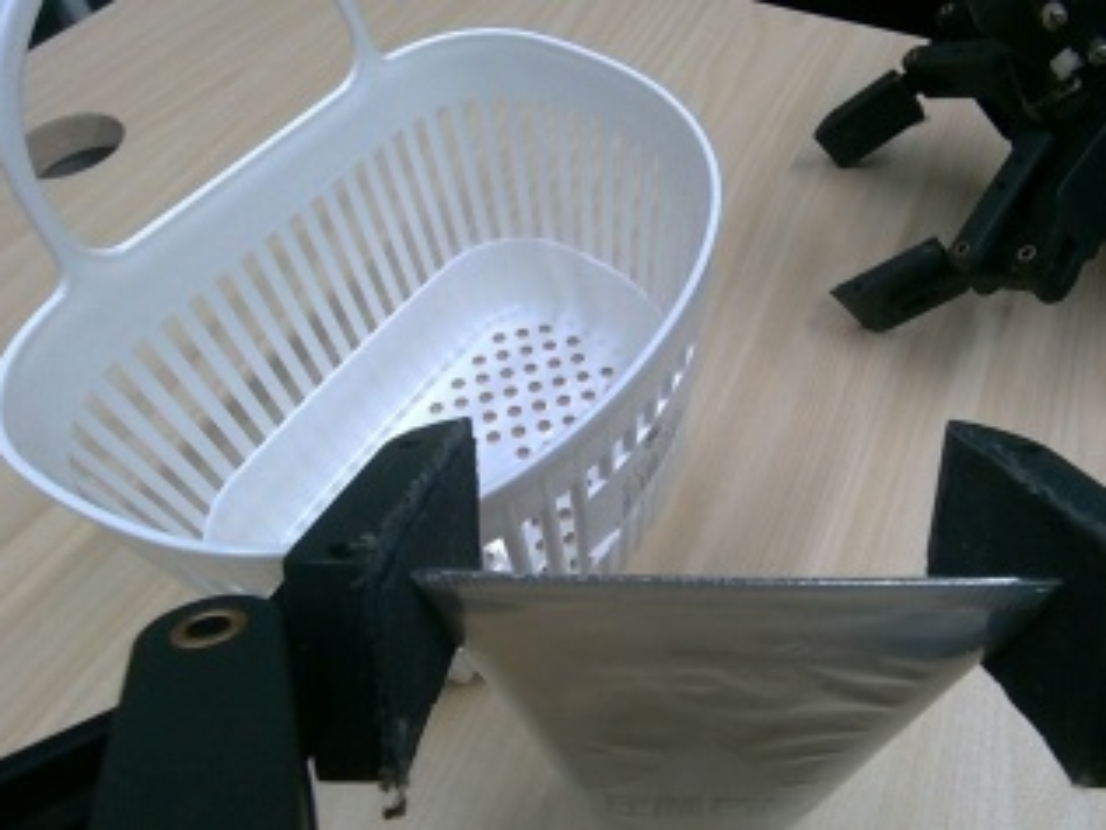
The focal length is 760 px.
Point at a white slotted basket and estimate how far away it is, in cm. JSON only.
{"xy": [432, 267], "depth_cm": 24.8}
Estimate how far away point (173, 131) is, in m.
0.35
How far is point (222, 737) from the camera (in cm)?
5.3
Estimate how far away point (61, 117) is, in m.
0.36
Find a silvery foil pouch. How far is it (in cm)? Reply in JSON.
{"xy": [708, 691], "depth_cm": 7.8}
